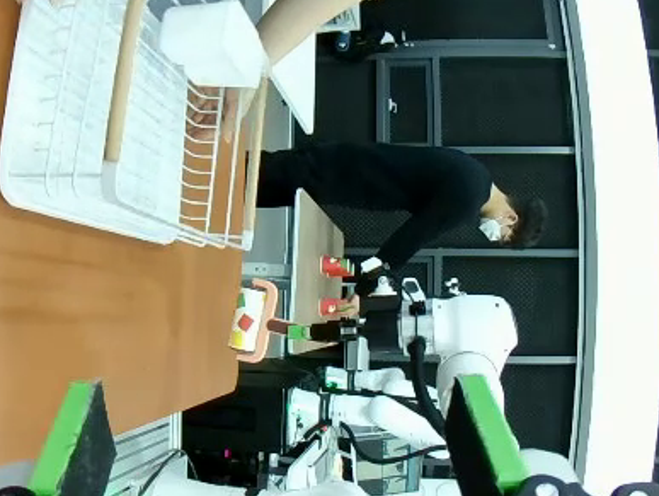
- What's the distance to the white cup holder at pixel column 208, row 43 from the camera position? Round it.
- approximately 83 cm
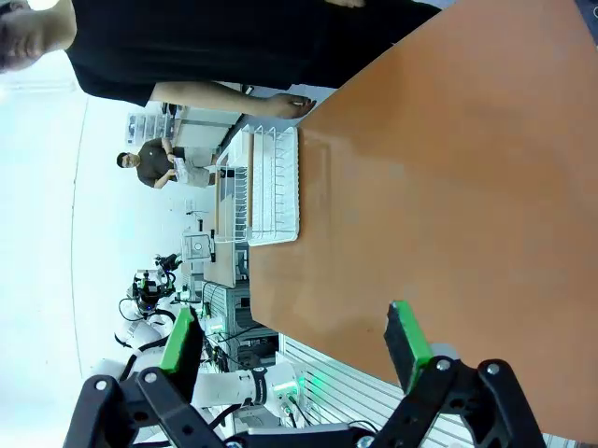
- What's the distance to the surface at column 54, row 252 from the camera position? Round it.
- approximately 448 cm
